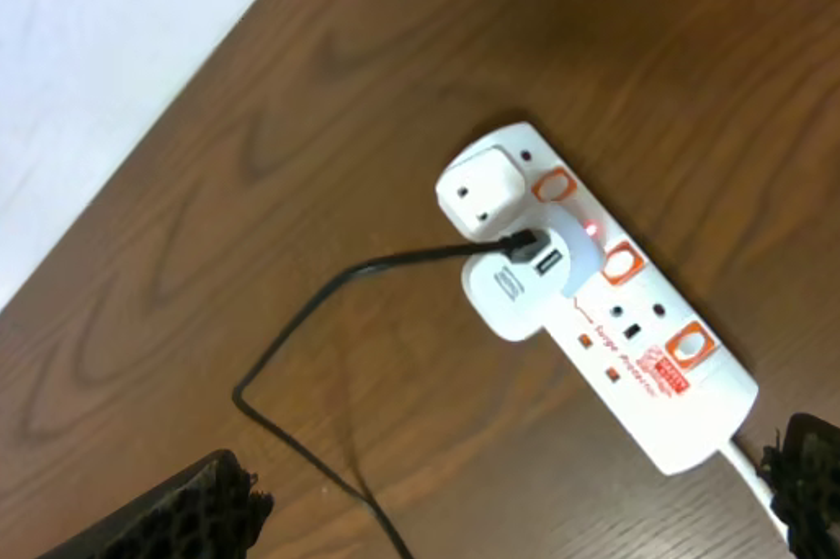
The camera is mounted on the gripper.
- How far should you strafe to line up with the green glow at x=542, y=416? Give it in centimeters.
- No green glow in this image.
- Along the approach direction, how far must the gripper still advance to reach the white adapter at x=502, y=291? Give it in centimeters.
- 16.8 cm.
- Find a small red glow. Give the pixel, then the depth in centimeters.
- x=592, y=231, 28.1 cm
